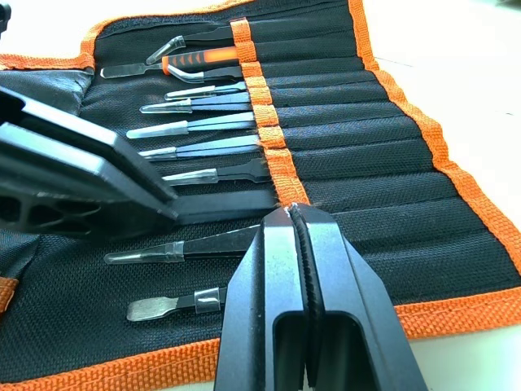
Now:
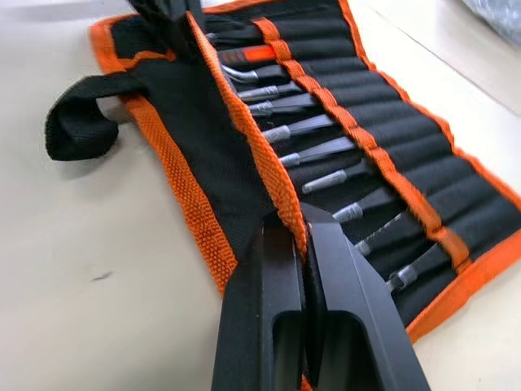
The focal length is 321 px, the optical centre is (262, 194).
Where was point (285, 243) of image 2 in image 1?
on the gripper
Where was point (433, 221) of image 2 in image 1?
hidden
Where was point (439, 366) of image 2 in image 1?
out of view
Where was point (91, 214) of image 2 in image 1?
out of view
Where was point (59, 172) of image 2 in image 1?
out of view
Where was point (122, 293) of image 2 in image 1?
out of view
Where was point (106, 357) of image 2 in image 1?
out of view
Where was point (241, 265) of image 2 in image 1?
on the gripper
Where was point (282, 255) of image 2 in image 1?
on the gripper
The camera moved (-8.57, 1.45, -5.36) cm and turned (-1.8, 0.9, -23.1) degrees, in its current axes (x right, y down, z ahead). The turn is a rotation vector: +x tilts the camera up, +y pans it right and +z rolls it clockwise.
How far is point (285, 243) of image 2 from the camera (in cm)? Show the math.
Same point in image 1: it moves with the camera, so can't triangulate
Depth by eye ≈ 7.2 cm
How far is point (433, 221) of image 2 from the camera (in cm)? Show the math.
Same point in image 1: hidden, so can't triangulate
Depth by eye ≈ 14.0 cm
